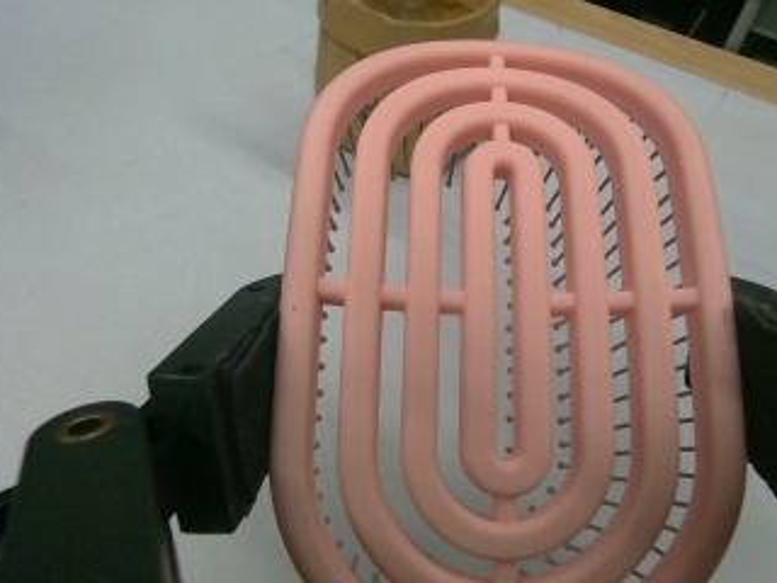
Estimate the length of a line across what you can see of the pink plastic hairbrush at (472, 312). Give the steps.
Physical size ≈ 6.8 cm
Endpoints: (282, 312), (729, 312)
Size in pixels = 729 − 282 = 447 px
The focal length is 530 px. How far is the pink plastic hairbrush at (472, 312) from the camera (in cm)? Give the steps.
Depth = focal length × physical size ÷ size in pixels = 530 × 6.8 ÷ 447 = 8.1 cm
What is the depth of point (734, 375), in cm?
7.7
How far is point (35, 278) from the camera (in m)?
0.20
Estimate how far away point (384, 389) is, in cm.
18.6
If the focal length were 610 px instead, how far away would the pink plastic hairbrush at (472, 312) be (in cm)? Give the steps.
Depth = focal length × physical size ÷ size in pixels = 610 × 6.8 ÷ 447 = 9.3 cm
